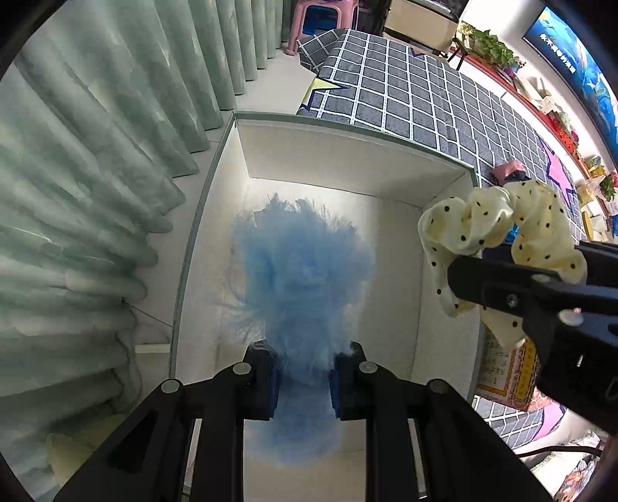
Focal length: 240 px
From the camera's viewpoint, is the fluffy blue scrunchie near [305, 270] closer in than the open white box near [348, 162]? Yes
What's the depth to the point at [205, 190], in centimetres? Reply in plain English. The point at [205, 190] sits 13.7 cm from the camera.
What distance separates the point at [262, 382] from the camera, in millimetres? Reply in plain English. The z-distance from the camera to the point at [262, 382] is 75 mm.
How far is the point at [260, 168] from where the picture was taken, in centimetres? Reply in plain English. The range from the camera to the point at [260, 168] is 22.1 cm.
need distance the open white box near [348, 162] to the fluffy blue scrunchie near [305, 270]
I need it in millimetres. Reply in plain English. The vector from the open white box near [348, 162] to the fluffy blue scrunchie near [305, 270] has a length of 148 mm.
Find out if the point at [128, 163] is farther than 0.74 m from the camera No
